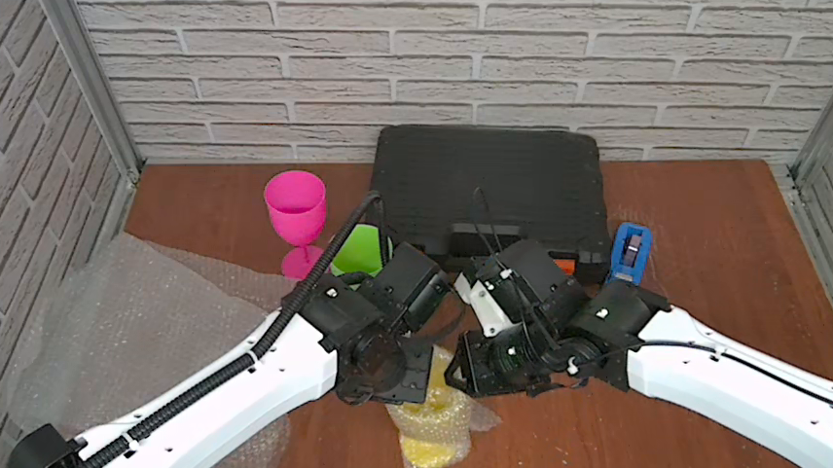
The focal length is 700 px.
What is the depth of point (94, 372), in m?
0.969
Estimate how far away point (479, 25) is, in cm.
105.9
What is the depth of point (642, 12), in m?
1.043
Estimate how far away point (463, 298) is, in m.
0.763
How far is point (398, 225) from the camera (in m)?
1.046
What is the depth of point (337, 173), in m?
1.223
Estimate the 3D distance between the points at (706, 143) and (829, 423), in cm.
85.1
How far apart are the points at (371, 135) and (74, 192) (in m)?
0.475
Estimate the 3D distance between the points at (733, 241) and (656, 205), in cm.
13.2
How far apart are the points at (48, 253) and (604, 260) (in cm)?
80.6
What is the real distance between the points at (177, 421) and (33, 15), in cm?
75.9
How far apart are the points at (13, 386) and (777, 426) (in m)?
0.901
